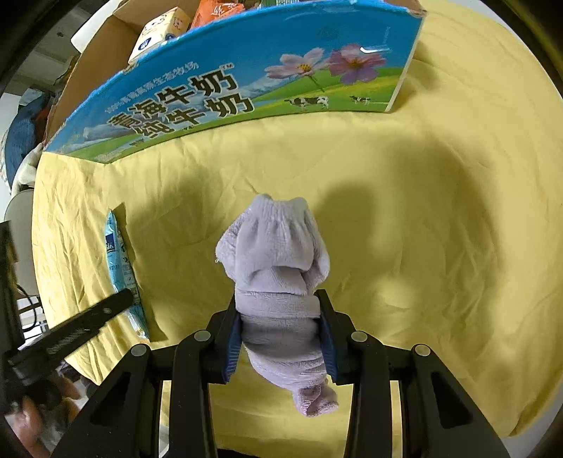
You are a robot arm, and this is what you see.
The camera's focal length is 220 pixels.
(1) What's the as-the-crow-flies distance from point (226,334) to point (306,398)?
A) 4 cm
B) 10 cm
C) 7 cm
D) 15 cm
Solution: C
(2) From this vantage point, how far off is point (388,234)?
A) 16 cm
B) 10 cm
Solution: A
(3) Pick the farther one: point (305,338) or point (320,156).
A) point (305,338)
B) point (320,156)
Solution: B
